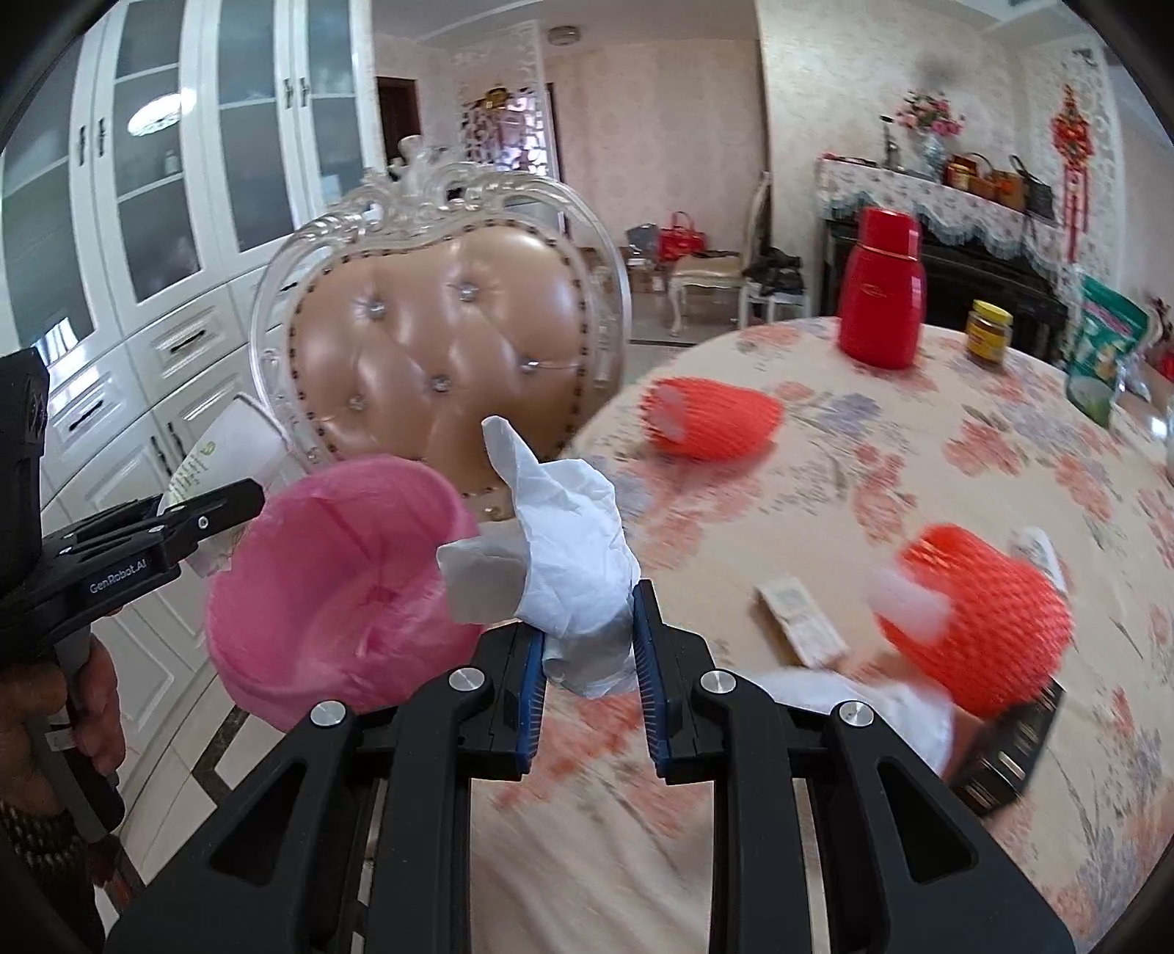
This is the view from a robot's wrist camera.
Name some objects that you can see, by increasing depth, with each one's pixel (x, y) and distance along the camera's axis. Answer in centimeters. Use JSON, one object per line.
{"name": "small white box", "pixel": [817, 644], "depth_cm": 22.6}
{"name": "pink trash bin", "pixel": [336, 590], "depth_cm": 41.8}
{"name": "red thermos", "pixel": [881, 313], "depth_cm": 51.1}
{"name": "tufted leather chair", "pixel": [431, 303], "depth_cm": 52.3}
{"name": "tufted leather chair", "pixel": [721, 271], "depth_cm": 247.1}
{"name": "red handbag", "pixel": [681, 239], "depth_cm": 334.7}

